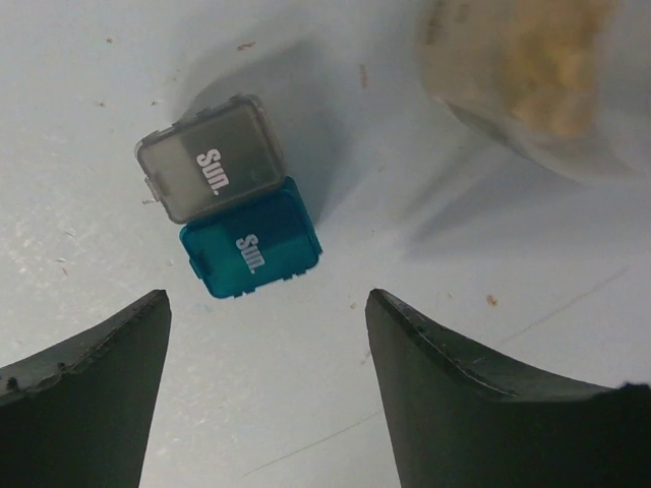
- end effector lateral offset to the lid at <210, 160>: Left by 1.7 cm.
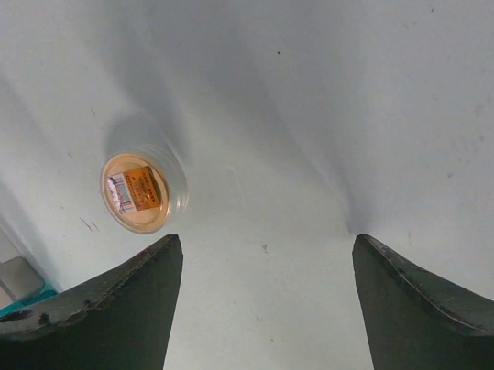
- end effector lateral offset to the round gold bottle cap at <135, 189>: Left by 5.8 cm.
